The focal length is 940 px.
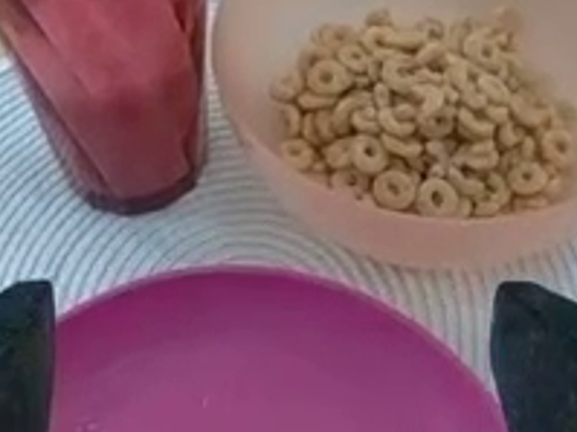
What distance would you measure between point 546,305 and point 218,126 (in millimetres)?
323

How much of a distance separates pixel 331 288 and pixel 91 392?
0.093 meters

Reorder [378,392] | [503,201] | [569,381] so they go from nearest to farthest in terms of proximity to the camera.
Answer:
[569,381] → [378,392] → [503,201]

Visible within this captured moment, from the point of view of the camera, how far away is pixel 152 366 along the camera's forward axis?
337 millimetres

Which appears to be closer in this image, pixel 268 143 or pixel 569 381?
pixel 569 381

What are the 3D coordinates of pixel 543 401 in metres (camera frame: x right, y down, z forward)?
(0.025, 0.018, 0.098)

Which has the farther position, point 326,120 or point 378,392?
point 326,120

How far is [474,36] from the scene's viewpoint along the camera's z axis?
40.6 cm

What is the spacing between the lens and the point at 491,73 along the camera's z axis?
389 mm

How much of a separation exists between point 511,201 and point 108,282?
0.530 feet

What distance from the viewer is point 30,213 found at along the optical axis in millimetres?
390

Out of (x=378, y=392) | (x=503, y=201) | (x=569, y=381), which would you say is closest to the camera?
(x=569, y=381)

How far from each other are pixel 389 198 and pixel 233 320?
0.251 ft

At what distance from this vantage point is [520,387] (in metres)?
0.103

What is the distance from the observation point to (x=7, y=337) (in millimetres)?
87

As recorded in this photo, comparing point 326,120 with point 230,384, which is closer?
point 230,384

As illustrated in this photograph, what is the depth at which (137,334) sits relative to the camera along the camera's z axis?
33.8 centimetres

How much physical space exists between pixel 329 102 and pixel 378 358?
0.357ft

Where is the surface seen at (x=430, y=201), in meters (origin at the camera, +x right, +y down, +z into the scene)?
(0.053, -0.006, 0.364)

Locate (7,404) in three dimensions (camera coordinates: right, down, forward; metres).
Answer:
(-0.026, 0.017, 0.086)

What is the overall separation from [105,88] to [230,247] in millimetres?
93

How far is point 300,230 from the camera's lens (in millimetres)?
383

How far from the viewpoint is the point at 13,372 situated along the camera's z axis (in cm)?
8.7
